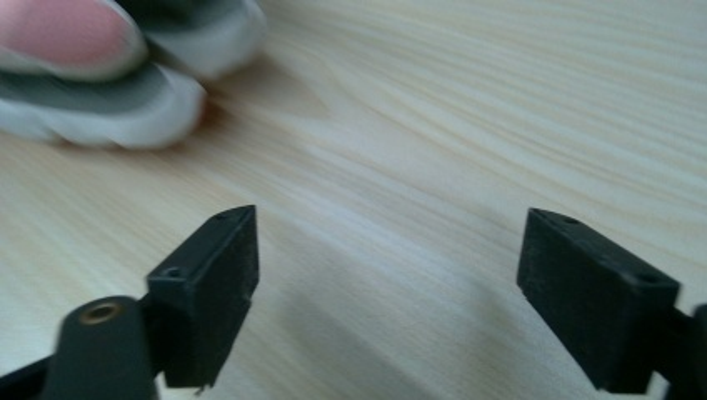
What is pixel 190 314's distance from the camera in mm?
62

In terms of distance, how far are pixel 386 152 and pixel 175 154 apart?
8.4 centimetres

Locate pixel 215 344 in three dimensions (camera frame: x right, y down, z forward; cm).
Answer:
(-2.7, 2.8, 7.0)

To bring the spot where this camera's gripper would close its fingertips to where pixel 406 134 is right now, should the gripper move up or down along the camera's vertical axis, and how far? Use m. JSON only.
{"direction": "up", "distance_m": 0.033}

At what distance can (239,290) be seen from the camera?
8.1 centimetres

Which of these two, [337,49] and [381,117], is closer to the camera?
[381,117]

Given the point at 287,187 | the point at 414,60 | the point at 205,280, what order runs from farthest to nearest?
the point at 414,60, the point at 287,187, the point at 205,280

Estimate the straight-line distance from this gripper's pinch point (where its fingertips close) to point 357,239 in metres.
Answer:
0.016

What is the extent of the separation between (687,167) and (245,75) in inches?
7.26

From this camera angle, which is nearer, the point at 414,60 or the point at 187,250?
the point at 187,250

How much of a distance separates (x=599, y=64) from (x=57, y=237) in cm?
23.3

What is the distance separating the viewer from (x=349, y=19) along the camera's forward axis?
188 mm

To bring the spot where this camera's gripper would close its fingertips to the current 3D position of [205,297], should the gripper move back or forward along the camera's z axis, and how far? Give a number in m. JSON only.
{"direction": "back", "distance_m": 0.047}

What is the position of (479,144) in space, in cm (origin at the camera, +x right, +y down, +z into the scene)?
(5.0, -2.2, 14.4)

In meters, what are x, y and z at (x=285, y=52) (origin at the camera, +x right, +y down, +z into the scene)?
(-0.033, -0.072, 0.176)

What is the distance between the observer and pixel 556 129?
0.147 meters

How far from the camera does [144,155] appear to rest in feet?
0.476

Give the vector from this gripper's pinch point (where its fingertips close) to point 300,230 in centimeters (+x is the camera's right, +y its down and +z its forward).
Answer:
(-2.7, 0.4, 1.4)

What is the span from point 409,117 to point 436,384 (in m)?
0.100

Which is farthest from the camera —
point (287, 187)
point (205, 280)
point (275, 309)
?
point (287, 187)

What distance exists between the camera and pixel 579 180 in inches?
5.28

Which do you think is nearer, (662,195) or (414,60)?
(662,195)

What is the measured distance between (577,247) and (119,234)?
13.9cm

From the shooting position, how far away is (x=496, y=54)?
17.1cm

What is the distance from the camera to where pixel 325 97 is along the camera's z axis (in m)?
0.160

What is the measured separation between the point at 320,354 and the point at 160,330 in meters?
0.054

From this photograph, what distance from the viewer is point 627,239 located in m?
0.122
